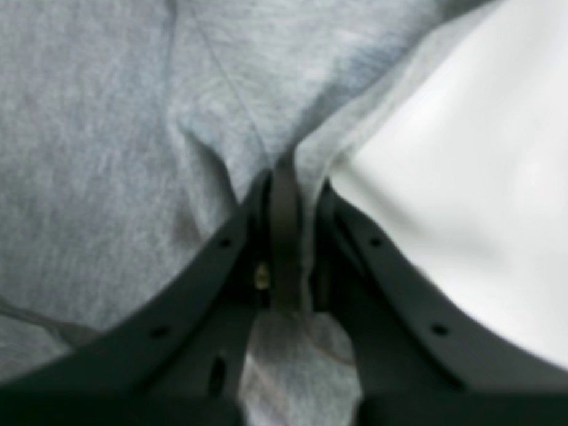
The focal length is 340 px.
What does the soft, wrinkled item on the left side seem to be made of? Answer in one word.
Fabric
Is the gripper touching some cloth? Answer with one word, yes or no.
Yes
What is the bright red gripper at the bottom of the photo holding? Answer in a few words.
The gripper is black, holding cloth.
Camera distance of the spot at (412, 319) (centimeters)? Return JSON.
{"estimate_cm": 6.0}
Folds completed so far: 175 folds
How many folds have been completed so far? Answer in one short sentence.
So far, 175 folds have been completed.
